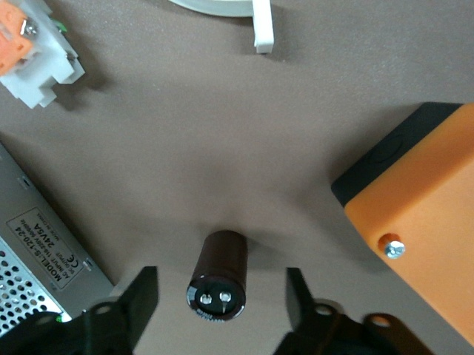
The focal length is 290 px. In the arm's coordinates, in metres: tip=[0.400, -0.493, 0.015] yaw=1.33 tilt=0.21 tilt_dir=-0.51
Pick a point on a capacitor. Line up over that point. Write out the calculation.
Capacitor: at (217, 275)
Where the gripper would land: (221, 289)
Offset right in the image ≈ 0.001 m
Offset up in the image ≈ 0.024 m
Image right, in the arm's axes = (cos(yaw), sin(yaw)) = (cos(1.33), sin(1.33)) = (0.238, 0.971)
Image up, in the arm's axes = (-sin(yaw), cos(yaw)) = (-0.971, 0.238)
Move = offset right * image right + offset up * image up = 0.001 * (0.238, 0.971) + 0.024 * (-0.971, 0.238) = (-0.023, 0.007) m
Goal = tip + move = (0.400, -0.493) + (-0.023, 0.007) = (0.377, -0.486) m
Length of the move = sqrt((-0.023)^2 + 0.007^2) = 0.024 m
Already lined up (within 0.02 m)? 0.024 >= 0.02, so no
